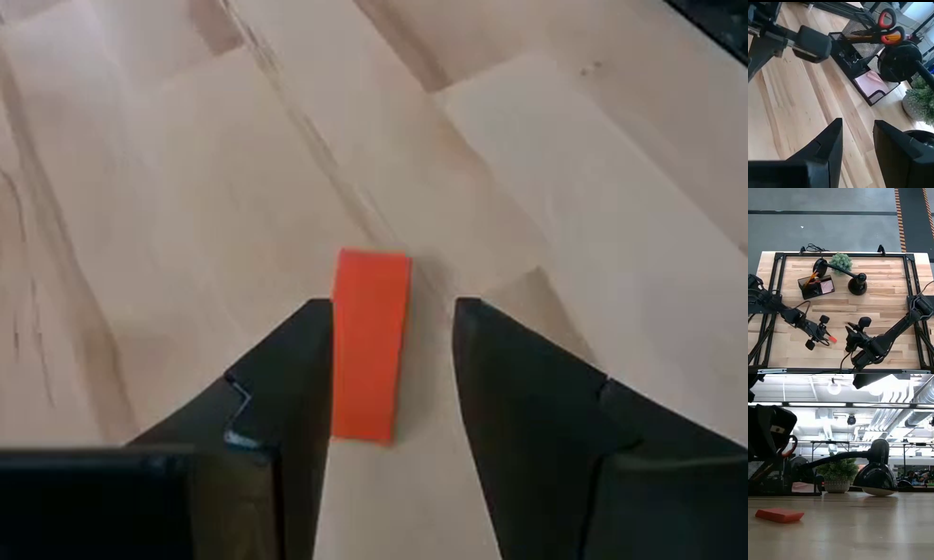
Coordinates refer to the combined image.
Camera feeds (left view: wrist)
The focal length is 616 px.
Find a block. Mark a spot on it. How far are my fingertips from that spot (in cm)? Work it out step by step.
Where the fingertips would meet: at (405, 331), depth ≈ 11.0 cm
Block: at (370, 343), depth ≈ 16.1 cm
Forward = object depth − fingertip depth = 16.1 − 11.0 = 5.1 cm
Right of the fingertips ≈ -0.4 cm
Down from the fingertips ≈ 1.2 cm
Straight-line distance = √(forward² + right² + down²) = √(5.1² + (-0.4)² + 1.2²) = 5.3 cm
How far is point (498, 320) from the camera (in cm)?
9.4
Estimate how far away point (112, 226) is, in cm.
19.7
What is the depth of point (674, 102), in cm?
20.1
